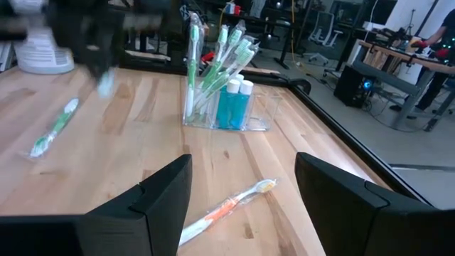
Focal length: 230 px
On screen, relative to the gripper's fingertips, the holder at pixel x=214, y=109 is higher.
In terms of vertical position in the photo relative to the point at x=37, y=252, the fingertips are further up.
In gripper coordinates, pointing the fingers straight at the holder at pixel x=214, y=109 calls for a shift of 3.4 centimeters to the left and 7.0 centimeters down.
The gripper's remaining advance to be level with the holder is 33.4 centimeters.
